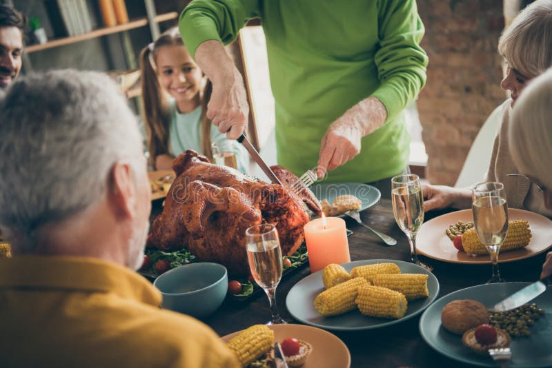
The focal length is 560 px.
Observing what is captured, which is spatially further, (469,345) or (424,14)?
(424,14)

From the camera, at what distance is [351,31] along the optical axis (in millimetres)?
2189

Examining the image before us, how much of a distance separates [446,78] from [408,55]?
183 centimetres

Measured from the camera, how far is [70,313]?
2.46ft

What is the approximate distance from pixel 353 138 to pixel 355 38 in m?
0.57

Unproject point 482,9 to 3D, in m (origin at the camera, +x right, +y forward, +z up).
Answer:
(1.29, 3.46, 1.08)

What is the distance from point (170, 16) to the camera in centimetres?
518

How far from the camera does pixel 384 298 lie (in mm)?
1229

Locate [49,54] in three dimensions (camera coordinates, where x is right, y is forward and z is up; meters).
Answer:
(-2.01, 4.95, 1.15)

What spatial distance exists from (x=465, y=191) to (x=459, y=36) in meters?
2.13

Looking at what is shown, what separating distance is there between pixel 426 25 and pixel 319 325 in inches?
120

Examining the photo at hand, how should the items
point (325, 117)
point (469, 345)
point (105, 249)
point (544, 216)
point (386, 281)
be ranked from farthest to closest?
point (325, 117), point (544, 216), point (386, 281), point (469, 345), point (105, 249)

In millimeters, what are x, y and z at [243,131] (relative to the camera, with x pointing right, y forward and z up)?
(-110, 1903, 180)

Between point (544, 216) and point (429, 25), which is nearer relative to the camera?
point (544, 216)

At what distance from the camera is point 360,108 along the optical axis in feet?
6.42

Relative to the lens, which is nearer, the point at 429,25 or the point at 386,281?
the point at 386,281

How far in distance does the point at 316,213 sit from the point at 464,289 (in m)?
0.69

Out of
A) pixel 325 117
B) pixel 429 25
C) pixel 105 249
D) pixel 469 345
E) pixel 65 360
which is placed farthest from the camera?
pixel 429 25

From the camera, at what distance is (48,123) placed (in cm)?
81

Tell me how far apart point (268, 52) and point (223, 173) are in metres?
0.84

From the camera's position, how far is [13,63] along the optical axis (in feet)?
9.55

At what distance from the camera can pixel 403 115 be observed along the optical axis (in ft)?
8.06

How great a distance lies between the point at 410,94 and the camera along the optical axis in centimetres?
212
